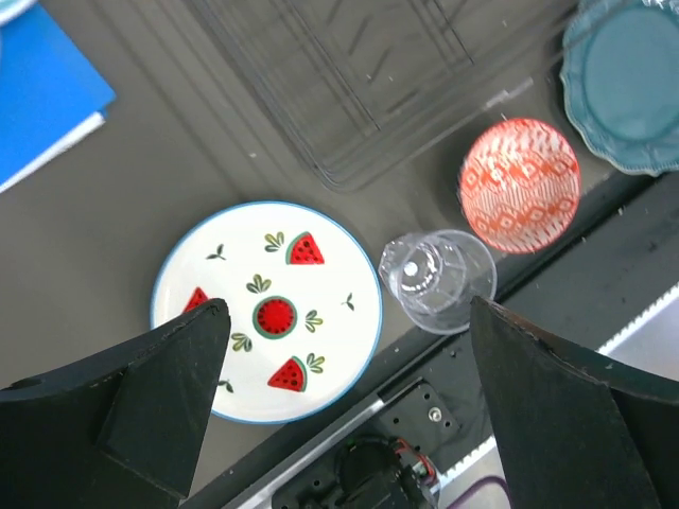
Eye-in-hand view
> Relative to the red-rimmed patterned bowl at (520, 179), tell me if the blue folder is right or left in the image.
left
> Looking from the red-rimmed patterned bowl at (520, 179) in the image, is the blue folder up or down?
up
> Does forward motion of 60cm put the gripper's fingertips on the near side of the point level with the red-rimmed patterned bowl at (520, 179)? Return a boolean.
false
